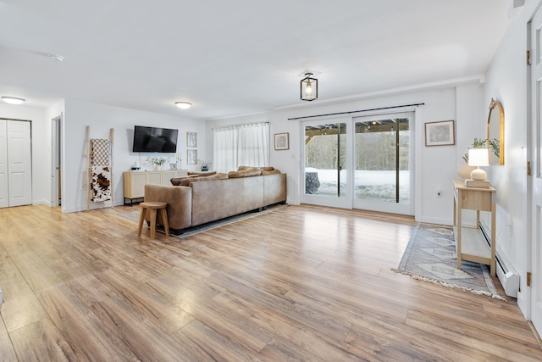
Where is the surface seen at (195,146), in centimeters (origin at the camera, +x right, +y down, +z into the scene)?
(-233, -107, 781)

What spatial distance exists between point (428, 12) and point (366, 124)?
3110mm

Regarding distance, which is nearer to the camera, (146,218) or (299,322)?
(299,322)

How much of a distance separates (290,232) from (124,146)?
484 cm

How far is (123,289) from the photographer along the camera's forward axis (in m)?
2.11

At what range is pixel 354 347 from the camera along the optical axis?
4.76 feet

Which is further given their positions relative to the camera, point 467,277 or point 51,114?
point 51,114

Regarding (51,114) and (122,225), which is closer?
(122,225)

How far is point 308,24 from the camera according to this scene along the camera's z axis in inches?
94.1

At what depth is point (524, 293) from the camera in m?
1.75

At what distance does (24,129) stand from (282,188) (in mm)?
6200

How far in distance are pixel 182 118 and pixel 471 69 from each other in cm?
666

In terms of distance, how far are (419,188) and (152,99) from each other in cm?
548

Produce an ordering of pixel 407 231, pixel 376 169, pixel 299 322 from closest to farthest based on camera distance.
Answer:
pixel 299 322 < pixel 407 231 < pixel 376 169

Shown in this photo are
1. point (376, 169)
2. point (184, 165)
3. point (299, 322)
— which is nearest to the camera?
point (299, 322)

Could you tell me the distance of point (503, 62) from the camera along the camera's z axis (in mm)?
2674

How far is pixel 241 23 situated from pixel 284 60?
3.21ft

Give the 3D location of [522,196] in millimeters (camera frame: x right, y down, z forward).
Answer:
(1913, 116, 1939)

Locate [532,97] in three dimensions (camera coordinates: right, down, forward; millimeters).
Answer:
(1766, -567, 1721)

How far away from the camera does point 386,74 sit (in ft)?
12.4

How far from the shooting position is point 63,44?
2.79 metres

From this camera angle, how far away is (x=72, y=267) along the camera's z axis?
8.37 ft

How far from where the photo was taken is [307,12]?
2.20 metres
